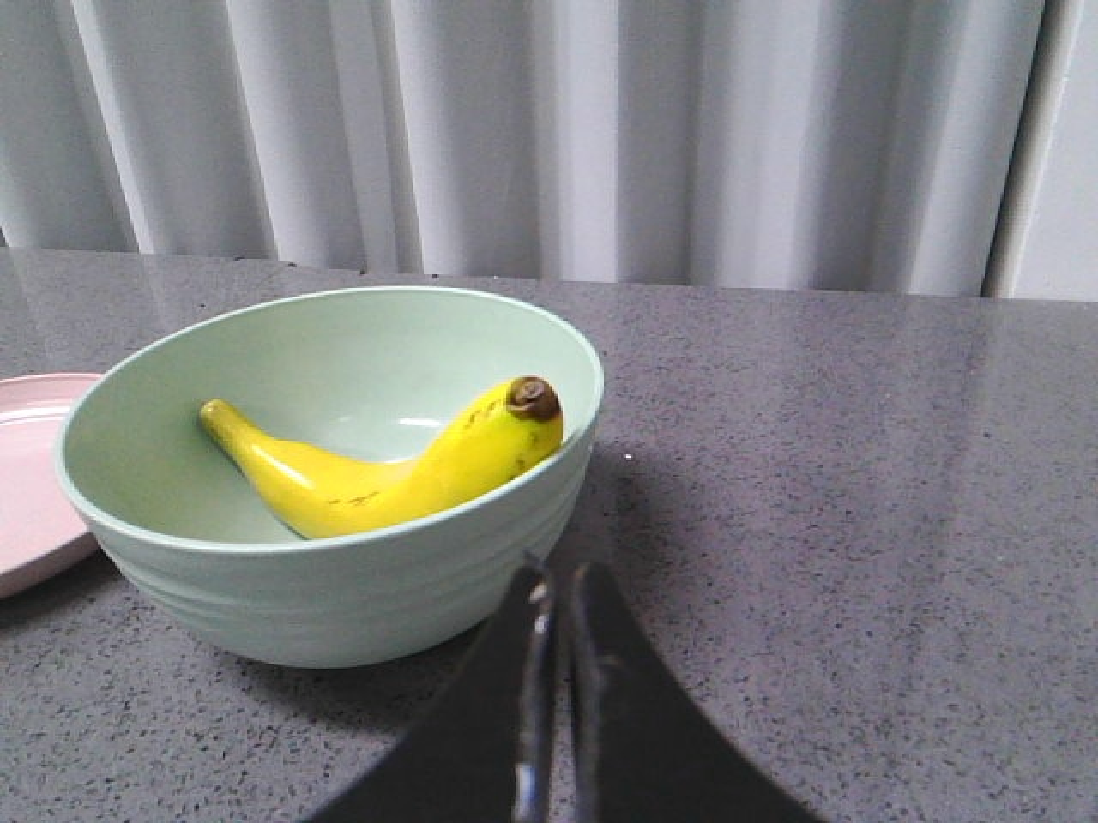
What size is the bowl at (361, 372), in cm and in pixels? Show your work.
Actual size ≈ 15.8 cm
Edge pixels: (90, 526), (594, 430)
Size in the image = sqrt((594 - 90)^2 + (526 - 430)^2) = 513 px
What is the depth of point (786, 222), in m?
0.625
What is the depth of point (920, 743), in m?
0.280
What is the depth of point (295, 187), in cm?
70.9
